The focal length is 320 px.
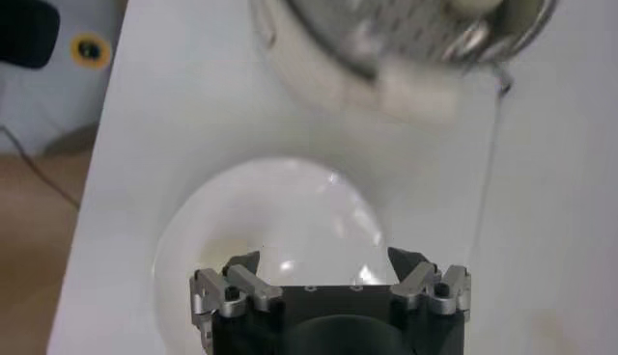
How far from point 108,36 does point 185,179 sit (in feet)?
2.256

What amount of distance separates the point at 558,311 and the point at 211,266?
0.641 metres

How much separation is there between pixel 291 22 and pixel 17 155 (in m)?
0.946

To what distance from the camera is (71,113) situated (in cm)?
83.7

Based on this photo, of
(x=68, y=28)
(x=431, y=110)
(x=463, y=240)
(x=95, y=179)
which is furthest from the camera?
(x=68, y=28)

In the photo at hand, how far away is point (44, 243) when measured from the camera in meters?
0.977

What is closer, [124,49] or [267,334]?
[267,334]

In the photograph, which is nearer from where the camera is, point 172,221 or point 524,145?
point 172,221

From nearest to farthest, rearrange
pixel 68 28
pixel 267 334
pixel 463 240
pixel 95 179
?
pixel 267 334 < pixel 95 179 < pixel 463 240 < pixel 68 28

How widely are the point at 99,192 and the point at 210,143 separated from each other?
0.458 ft

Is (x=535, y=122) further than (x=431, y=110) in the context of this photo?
Yes

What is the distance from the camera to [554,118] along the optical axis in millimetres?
592

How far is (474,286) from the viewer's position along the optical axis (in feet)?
1.801

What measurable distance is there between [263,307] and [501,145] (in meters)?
0.562

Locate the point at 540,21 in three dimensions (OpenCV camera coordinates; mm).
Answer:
(219, -153, 305)

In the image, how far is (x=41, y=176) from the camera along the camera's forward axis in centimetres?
95.1

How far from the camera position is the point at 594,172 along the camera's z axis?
625 millimetres

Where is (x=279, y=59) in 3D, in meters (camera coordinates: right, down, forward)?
(-0.042, -0.155, 0.407)

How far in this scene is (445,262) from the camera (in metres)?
0.544

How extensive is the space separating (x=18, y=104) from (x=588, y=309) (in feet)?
4.422

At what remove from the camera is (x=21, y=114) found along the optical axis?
2.613ft

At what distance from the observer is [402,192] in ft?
1.686

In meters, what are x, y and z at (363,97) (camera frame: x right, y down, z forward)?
(0.053, -0.087, 0.333)
